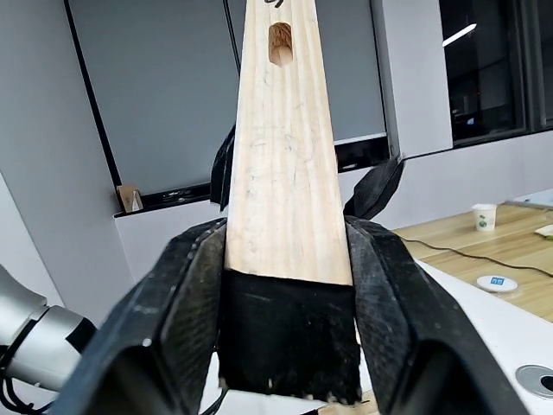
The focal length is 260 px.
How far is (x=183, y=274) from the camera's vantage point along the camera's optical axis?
6.0 cm

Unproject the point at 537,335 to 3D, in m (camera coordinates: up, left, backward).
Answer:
(-0.199, -0.428, -0.430)

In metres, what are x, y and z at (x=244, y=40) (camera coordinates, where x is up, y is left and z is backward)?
(0.079, 0.016, -0.117)

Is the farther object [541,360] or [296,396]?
[541,360]

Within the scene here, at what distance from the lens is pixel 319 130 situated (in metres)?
0.103

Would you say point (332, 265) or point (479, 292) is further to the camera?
point (479, 292)

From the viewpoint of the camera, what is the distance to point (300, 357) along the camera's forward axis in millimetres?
77

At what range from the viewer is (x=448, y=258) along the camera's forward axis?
31.06 inches

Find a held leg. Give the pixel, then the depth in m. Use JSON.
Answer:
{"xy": [285, 156], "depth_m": 0.099}

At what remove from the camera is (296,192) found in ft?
0.305

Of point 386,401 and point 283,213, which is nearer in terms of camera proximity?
point 386,401

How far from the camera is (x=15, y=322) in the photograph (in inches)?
9.22

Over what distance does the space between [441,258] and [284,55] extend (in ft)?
2.815

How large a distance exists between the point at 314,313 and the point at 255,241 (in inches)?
1.13

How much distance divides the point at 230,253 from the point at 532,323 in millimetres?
619

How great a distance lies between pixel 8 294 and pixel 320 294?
31.9 centimetres

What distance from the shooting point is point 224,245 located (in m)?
0.084

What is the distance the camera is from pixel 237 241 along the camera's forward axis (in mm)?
86
